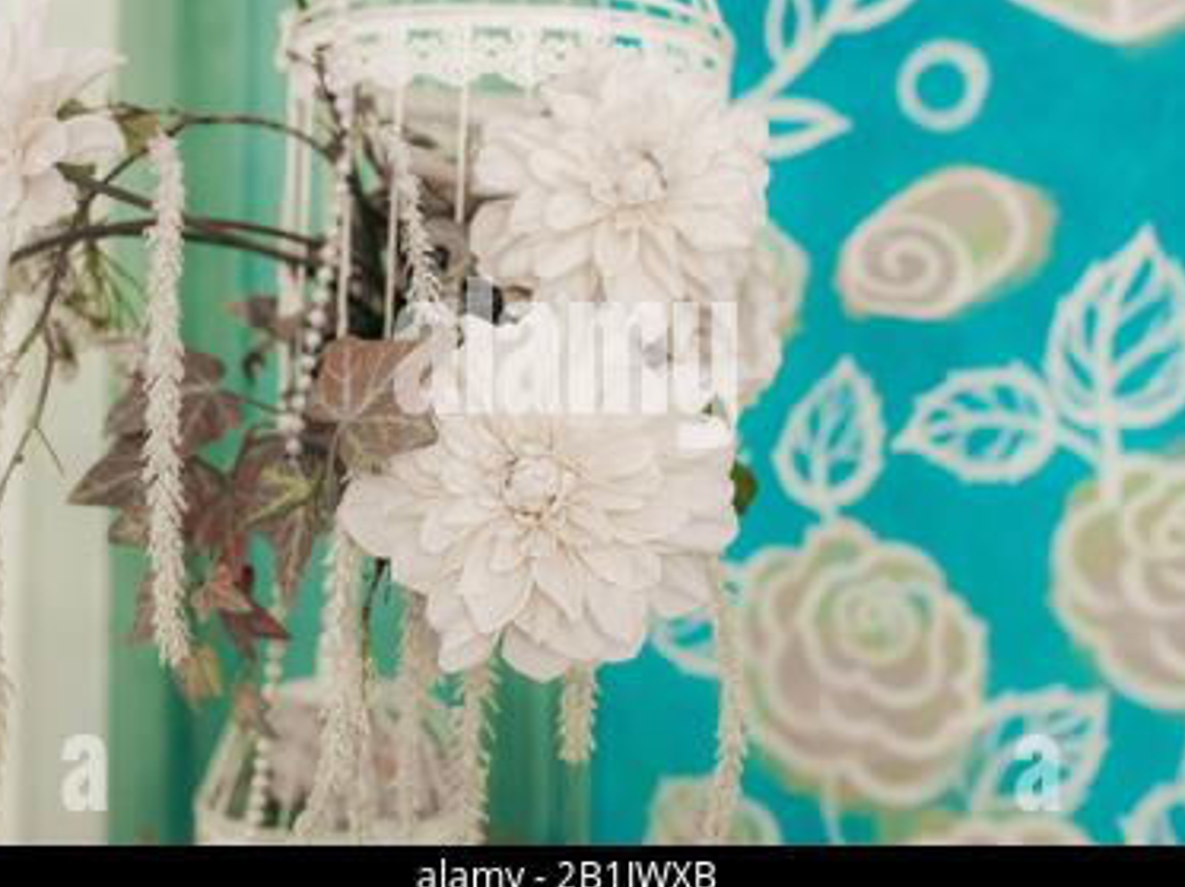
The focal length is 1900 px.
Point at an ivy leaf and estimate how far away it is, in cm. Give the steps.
Pixel: (284, 503)
Opposite edges: (262, 437), (293, 592)
Size in the image = sqrt((293 - 262)^2 + (592 - 437)^2) = 158 px
Actual size ≈ 5.9 cm
Distance = focal length * actual size / size in the image = 1900 * 5.9 / 158 = 70.9 cm
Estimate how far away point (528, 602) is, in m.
0.67
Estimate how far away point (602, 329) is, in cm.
66.8
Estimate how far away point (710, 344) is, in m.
0.73
